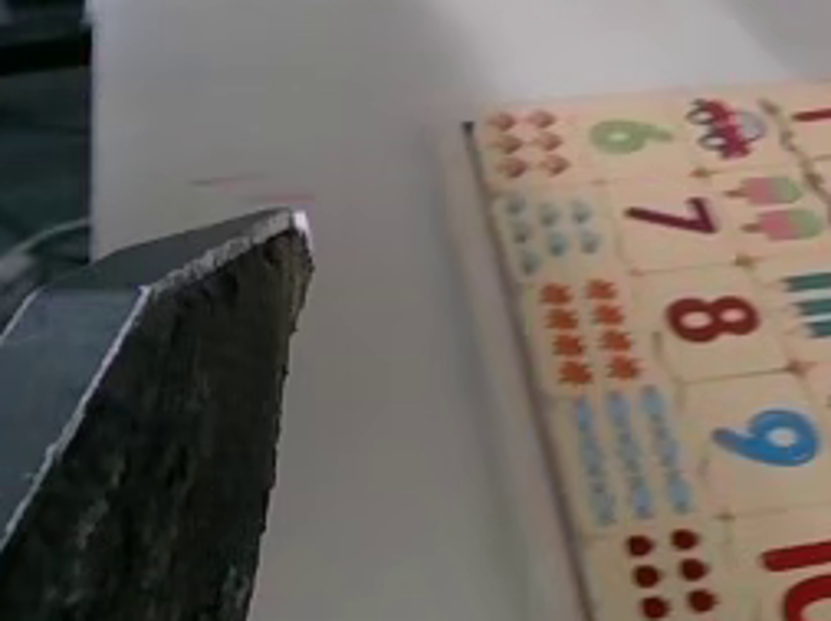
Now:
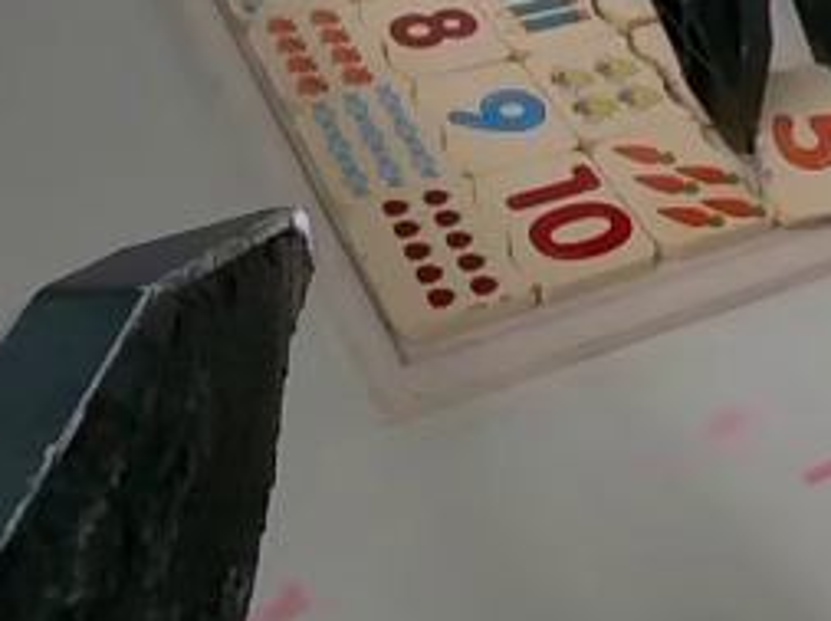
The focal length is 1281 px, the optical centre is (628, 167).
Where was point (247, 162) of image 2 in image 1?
[494, 460]
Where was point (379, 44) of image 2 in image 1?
[652, 331]
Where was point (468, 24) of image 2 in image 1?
[749, 319]
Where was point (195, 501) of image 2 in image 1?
on the gripper
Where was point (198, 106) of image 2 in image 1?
[459, 378]
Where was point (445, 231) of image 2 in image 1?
[688, 587]
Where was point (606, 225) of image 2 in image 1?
out of view
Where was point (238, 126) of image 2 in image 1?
[494, 409]
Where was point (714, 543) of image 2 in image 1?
out of view
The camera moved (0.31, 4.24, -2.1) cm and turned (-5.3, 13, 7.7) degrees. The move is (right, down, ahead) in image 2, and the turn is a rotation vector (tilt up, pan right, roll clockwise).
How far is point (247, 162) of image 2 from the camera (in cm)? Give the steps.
In image 1: (494, 460)
Lens distortion: small
Without the rotation = (494, 460) rotated by (5.3, -13, -7.7) degrees = (228, 384)
Disparity in y = 384 - 162 = 222 px
Pixels from centre = 384 - 167 = 217 px
Depth = (focal length · move down - pixels from centre · move ahead) / disparity = (1281 · 4.24 - 217 · (-2.1)) / 222 = (5431.44 - (-455.7)) / 222 = 5887.14 / 222 = 26.5 cm
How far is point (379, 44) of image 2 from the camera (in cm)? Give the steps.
In image 1: (652, 331)
Lens distortion: small
Without the rotation = (652, 331) rotated by (5.3, -13, -7.7) degrees = (373, 229)
Disparity in y = 229 - 44 = 185 px
Pixels from centre = 229 - 167 = 62 px
Depth = (focal length · move down - pixels from centre · move ahead) / disparity = (1281 · 4.24 - 62 · (-2.1)) / 185 = (5431.44 - (-130.2)) / 185 = 5561.64 / 185 = 30.1 cm
